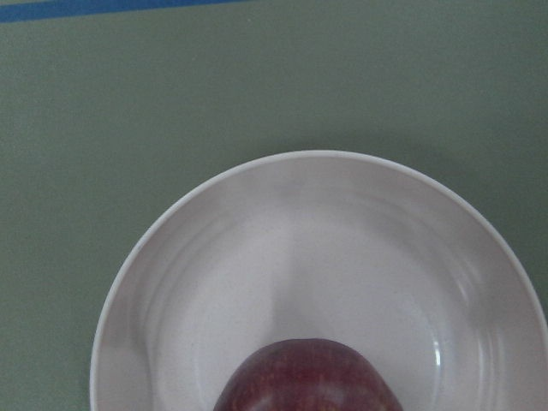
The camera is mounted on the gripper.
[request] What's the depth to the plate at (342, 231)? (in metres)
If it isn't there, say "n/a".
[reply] Around 0.20 m.
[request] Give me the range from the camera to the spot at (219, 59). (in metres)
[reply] I'd estimate 0.21 m.
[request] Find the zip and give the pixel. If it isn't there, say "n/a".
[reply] n/a
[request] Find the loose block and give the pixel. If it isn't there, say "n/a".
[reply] n/a
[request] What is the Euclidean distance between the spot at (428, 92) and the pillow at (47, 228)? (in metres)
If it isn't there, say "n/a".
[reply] n/a
